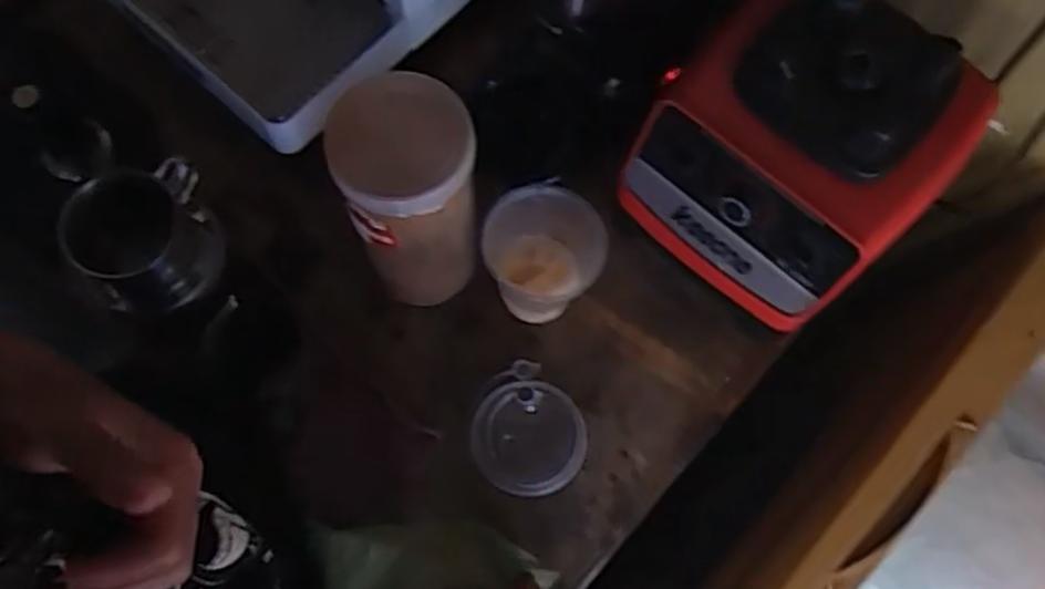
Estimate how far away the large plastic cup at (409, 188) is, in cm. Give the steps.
Edge pixels: (366, 78), (460, 291)
Real span ≈ 16.6 cm
Span in pixels = √((460 − 366)² + (291 − 78)²) = 233 px
Focal length ≈ 860 px
Depth = focal length × real span / span in pixels = 860 × 16.6 / 233 = 61.3 cm
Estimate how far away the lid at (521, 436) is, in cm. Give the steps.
Edge pixels: (527, 360), (527, 497)
Real span ≈ 10.7 cm
Span in pixels = 497 − 360 = 137 px
Depth = focal length × real span / span in pixels = 860 × 10.7 / 137 = 67.2 cm
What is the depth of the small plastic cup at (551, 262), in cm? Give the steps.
Edge pixels: (544, 183), (544, 323)
Real span ≈ 10.6 cm
Span in pixels = 323 − 183 = 140 px
Depth = focal length × real span / span in pixels = 860 × 10.6 / 140 = 65.1 cm
